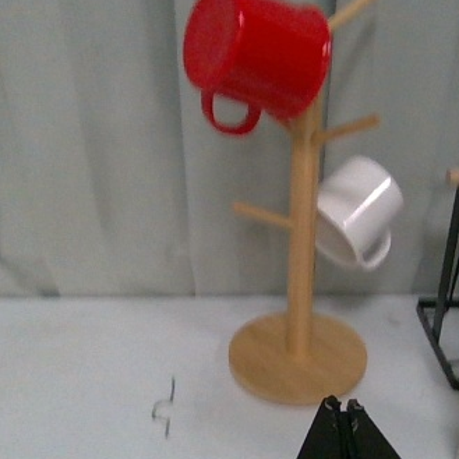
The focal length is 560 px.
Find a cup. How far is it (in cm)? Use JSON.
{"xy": [357, 201], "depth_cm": 43.8}
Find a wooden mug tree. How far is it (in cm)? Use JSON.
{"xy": [296, 355], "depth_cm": 49.3}
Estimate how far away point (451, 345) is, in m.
0.54
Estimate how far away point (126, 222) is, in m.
0.53
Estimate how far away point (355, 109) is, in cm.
46.5
